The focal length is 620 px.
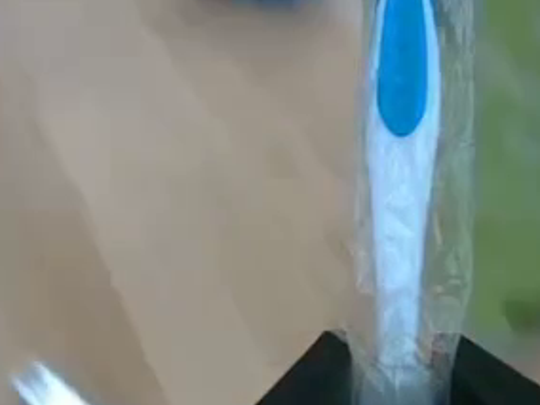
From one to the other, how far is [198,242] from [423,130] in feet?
0.759

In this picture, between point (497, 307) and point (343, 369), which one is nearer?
point (343, 369)

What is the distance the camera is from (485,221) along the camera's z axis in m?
0.227

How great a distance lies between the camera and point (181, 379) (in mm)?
262

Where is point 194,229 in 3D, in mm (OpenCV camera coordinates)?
(-38, 14, 325)

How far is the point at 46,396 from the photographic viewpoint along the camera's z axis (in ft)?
0.824

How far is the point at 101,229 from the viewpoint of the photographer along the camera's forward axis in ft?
1.051

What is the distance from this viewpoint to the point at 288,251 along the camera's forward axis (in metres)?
0.318

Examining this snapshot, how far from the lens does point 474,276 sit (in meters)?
0.247

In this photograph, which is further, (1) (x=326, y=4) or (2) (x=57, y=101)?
(1) (x=326, y=4)

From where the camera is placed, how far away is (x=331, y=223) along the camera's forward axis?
13.20 inches

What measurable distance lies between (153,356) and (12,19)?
0.969 feet

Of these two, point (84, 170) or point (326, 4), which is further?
point (326, 4)

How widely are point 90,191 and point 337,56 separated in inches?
8.31

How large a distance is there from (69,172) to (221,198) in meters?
0.084

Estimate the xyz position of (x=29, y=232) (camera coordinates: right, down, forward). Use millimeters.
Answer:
(-119, 16, 316)

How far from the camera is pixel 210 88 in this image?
415mm

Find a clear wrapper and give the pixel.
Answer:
(400,134)
